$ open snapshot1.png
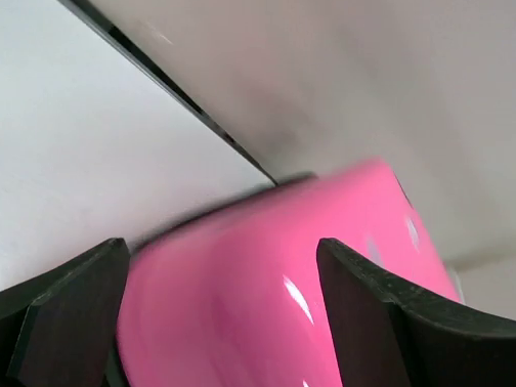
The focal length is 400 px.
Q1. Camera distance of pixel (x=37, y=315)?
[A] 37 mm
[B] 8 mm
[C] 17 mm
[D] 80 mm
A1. [D]

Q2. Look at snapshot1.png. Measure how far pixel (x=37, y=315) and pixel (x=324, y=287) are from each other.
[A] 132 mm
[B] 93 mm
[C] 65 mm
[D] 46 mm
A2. [B]

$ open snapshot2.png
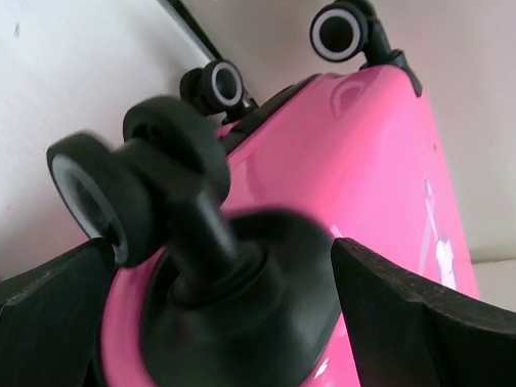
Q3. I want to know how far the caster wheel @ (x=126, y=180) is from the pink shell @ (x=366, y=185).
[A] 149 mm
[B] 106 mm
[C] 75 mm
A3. [A]

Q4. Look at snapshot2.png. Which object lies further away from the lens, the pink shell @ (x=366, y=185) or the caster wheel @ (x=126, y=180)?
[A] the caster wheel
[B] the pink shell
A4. [B]

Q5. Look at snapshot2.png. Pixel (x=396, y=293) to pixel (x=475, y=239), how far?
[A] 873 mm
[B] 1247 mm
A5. [A]

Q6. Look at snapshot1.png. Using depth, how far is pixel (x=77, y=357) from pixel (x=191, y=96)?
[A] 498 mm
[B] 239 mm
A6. [A]

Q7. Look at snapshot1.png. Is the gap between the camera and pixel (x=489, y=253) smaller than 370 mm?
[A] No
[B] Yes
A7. [A]

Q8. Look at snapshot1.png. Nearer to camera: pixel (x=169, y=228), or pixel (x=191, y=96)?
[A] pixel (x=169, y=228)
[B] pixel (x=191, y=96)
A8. [A]

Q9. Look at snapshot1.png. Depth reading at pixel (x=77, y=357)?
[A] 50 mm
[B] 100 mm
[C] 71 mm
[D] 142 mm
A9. [B]

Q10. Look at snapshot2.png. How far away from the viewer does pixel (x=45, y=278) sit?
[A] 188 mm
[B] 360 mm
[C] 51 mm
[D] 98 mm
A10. [D]

